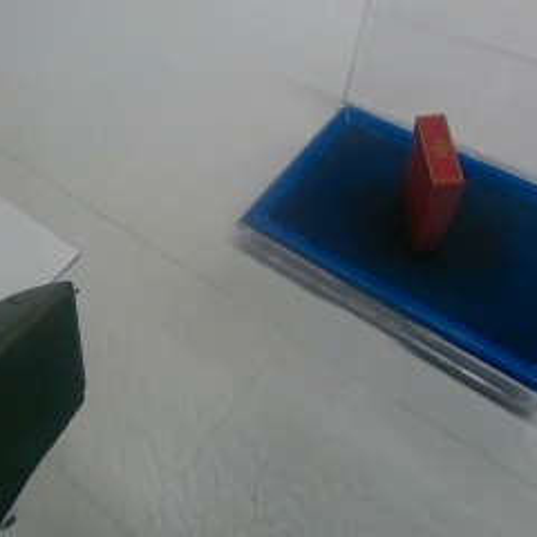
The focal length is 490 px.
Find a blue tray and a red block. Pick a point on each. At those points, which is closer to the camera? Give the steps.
Blue tray: at (488, 291), depth ≈ 18.2 cm
Red block: at (432, 184), depth ≈ 15.7 cm
Depths: 15.7 < 18.2
Answer: red block
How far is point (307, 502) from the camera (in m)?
0.17
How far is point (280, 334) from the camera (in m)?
0.20
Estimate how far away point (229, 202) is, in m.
0.23
